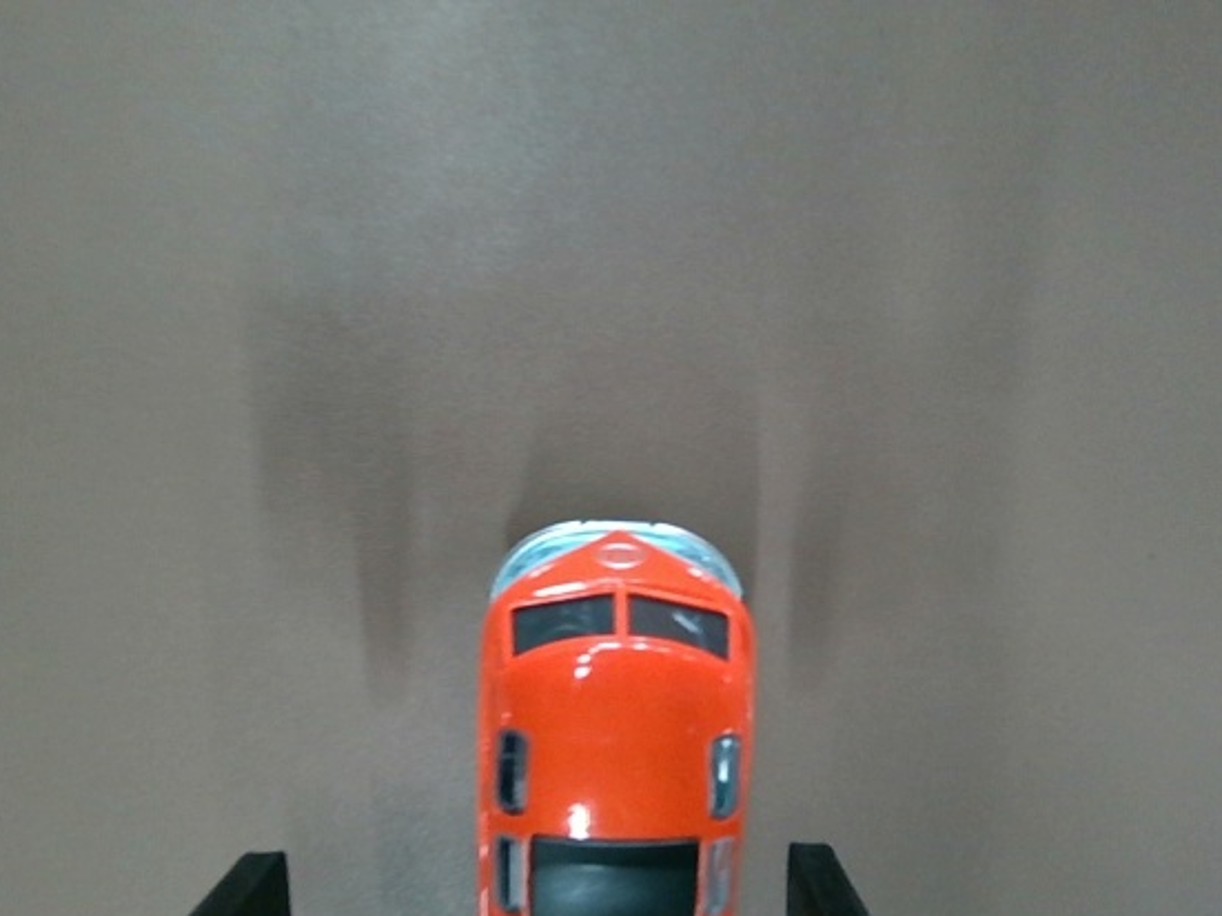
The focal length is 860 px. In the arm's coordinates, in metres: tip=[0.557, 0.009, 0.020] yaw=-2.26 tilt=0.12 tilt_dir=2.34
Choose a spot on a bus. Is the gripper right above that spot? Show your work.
Bus: at (615, 775)
Where the gripper would land: (542, 866)
Error right in the image ≈ 0.014 m
Error up in the image ≈ 0.031 m
Image right, in the arm's axes = (cos(yaw), sin(yaw)) = (cos(-2.26), sin(-2.26)) = (-0.636, -0.772)
Image up, in the arm's axes = (-sin(yaw), cos(yaw)) = (0.772, -0.636)
Move = error right · image right + error up · image up = 0.014 · (-0.636, -0.772) + 0.031 · (0.772, -0.636) = (0.015, -0.031) m
Goal = tip + move = (0.557, 0.009) + (0.015, -0.031) = (0.572, -0.022) m
Distance to move = √(0.015² + (-0.031)²) = 0.034 m
Lined up (within 0.02 m)? 0.034 ≥ 0.02, so no
